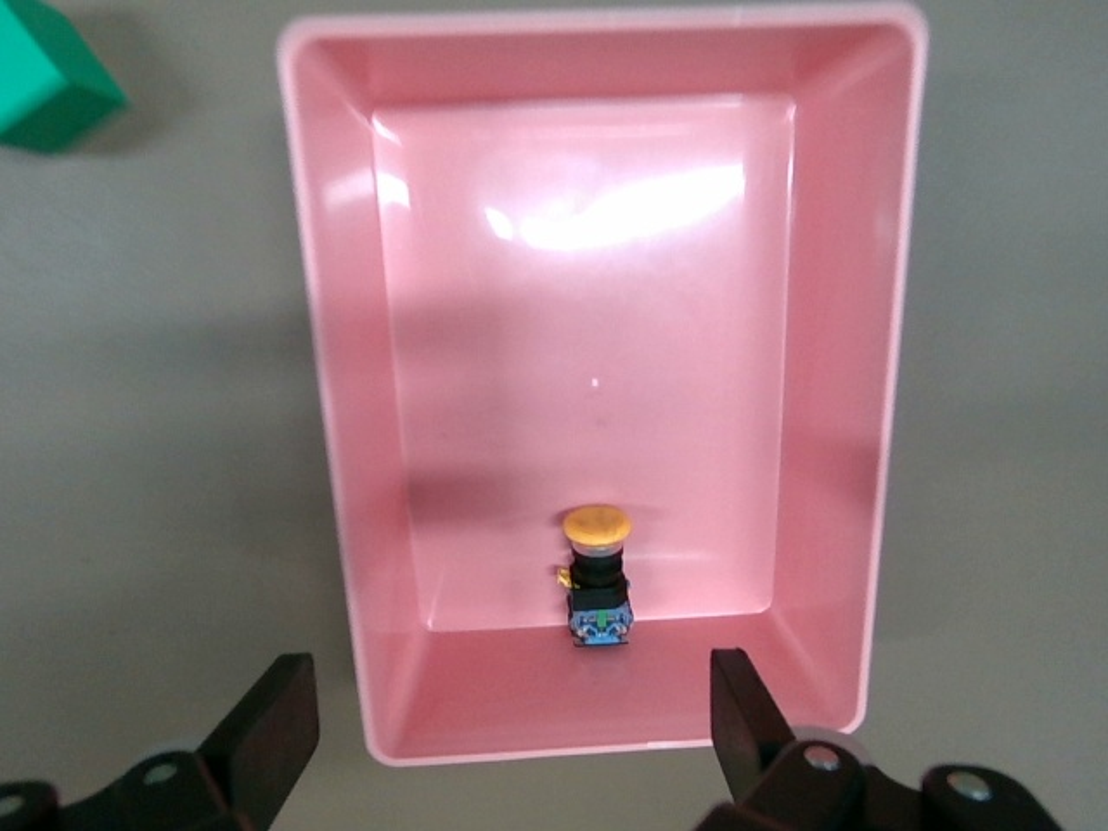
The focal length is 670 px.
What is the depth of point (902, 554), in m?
0.415
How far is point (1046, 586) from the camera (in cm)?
42.5
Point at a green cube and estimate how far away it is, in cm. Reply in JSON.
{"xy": [59, 94], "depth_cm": 29.7}
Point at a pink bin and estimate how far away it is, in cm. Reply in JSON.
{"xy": [606, 238], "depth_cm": 35.6}
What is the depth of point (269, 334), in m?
0.363
